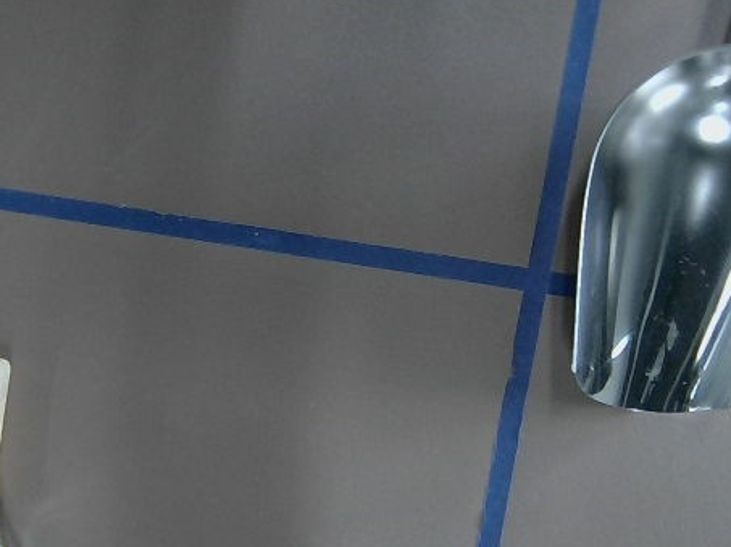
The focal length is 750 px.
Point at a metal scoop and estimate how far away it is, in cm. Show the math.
Location: (712, 196)
Edge pixels: (694, 409), (724, 46)
Size in the image = √((724 - 694)² + (409 - 46)²) = 364 px
Real size ≈ 14.4 cm
Distance = focal length × real size / size in the image = 750 × 14.4 / 364 = 29.7 cm
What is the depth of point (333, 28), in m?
0.330
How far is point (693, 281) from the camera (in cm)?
30.6
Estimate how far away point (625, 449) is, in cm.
33.5
